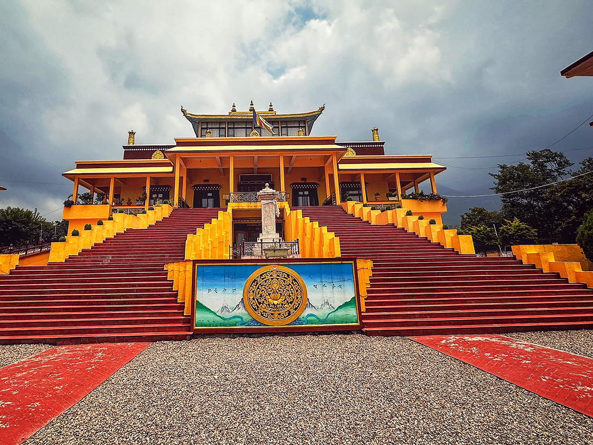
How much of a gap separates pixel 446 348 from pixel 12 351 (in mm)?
8726

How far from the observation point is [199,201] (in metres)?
23.2

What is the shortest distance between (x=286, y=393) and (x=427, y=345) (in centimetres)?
365

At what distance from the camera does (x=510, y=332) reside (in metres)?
7.33

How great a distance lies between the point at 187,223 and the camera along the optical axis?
1438 cm

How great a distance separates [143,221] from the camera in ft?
44.3

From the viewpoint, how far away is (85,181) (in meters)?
20.4

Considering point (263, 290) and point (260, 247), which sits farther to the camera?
point (260, 247)

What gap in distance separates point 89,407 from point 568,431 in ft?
16.5

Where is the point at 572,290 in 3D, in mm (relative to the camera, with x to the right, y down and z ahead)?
(7425, 1847, 8995)

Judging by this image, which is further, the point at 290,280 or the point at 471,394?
the point at 290,280

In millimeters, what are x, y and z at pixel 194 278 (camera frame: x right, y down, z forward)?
(-2414, 1265, 6089)

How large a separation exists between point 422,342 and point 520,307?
3.67m

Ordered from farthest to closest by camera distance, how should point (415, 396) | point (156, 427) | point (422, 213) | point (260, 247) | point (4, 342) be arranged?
point (422, 213)
point (260, 247)
point (4, 342)
point (415, 396)
point (156, 427)

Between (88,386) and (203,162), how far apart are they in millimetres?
19076

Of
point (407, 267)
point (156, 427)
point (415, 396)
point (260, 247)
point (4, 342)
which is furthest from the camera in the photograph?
point (260, 247)

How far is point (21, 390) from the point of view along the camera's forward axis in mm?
3260

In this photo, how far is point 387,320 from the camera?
7.21 m

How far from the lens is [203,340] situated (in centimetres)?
601

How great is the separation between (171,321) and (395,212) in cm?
1183

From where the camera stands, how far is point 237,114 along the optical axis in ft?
89.7

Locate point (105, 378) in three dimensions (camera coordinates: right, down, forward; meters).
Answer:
(-2.92, 2.34, 3.80)

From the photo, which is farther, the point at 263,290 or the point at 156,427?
the point at 263,290
